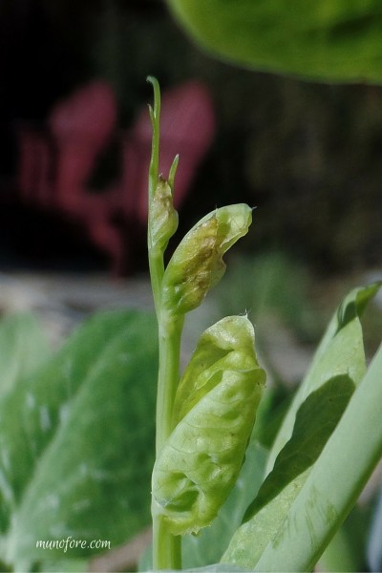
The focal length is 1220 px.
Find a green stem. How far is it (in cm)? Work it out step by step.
Position in the image: (166, 349)
Edge pixels: (151, 77), (166, 566)
Size in pixels = √((166 - 151)² + (566 - 77)²) = 489 px
Real size ≈ 5.7 cm
Distance = focal length · real size / size in pixels = 1220 · 5.7 / 489 = 14.2 cm
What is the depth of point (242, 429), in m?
0.14
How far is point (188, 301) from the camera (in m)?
0.14
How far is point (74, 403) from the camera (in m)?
0.20
